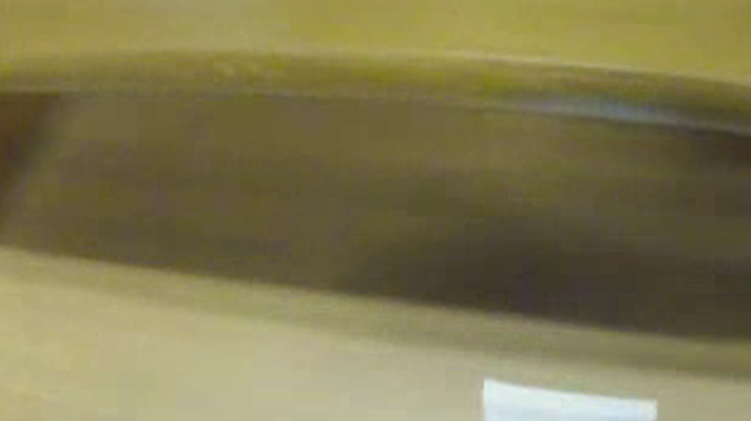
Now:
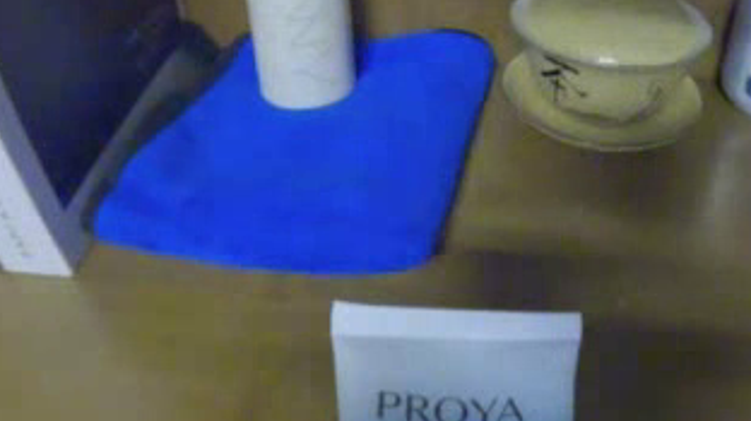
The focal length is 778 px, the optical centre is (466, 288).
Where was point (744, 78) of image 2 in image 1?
out of view
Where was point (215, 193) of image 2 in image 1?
out of view
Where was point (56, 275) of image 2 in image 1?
out of view
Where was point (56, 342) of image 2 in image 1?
out of view
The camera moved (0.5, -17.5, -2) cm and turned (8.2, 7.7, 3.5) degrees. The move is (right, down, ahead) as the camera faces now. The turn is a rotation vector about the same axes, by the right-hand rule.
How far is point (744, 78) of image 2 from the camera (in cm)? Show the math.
In image 1: out of view, so can't triangulate
Estimated depth ≈ 33.5 cm
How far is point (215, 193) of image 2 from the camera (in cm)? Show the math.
In image 1: out of view, so can't triangulate
Estimated depth ≈ 28.3 cm
